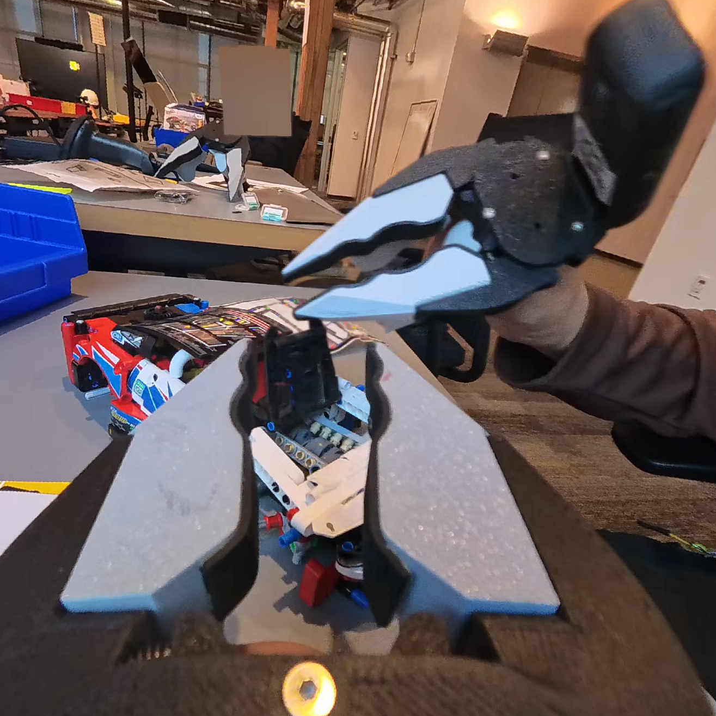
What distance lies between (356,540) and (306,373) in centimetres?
9.4

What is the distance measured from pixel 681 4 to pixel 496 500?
24.441ft

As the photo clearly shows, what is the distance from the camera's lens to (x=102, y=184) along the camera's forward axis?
54.8cm

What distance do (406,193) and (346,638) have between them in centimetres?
21.9

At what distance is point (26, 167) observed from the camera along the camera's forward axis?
55.5 cm

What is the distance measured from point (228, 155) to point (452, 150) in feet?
1.921

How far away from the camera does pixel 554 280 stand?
236 millimetres

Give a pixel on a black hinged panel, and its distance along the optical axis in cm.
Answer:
[297, 373], 23.3 cm

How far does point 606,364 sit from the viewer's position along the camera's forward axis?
319 mm

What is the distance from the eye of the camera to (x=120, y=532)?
0.219 feet

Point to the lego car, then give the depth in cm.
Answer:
[130, 361], 25.7 cm

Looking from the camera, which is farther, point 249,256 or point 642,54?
point 249,256

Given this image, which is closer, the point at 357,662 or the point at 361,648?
the point at 357,662

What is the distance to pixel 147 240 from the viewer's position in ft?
1.847

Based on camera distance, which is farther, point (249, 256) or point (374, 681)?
point (249, 256)

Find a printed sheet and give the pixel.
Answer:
(348, 330)

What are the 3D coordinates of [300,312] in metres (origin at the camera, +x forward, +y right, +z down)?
(0.240, -0.033, -0.024)

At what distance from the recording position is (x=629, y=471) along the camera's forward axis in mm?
1632

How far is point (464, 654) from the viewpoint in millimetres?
65

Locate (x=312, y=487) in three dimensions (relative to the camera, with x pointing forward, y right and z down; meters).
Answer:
(0.201, -0.023, 0.061)
